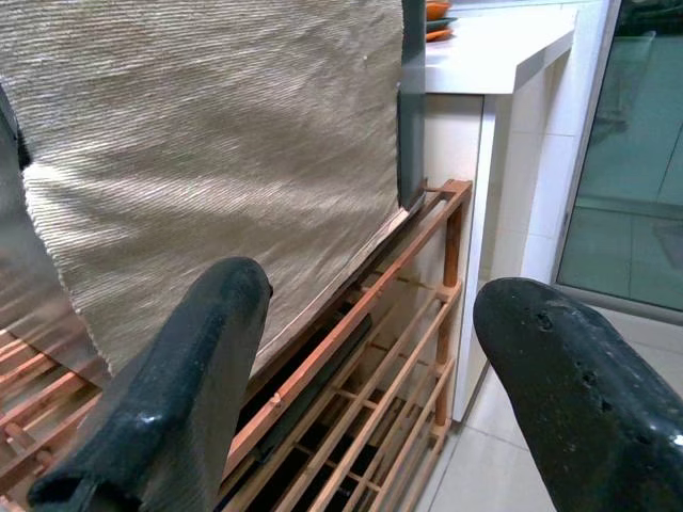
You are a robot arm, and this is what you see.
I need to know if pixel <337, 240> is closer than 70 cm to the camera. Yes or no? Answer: yes
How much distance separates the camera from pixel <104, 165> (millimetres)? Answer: 187 mm
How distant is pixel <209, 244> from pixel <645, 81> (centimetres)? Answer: 110.0 cm
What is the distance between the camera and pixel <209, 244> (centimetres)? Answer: 23.8 cm
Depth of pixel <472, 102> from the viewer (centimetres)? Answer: 55.8 cm
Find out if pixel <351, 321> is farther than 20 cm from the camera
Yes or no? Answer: yes
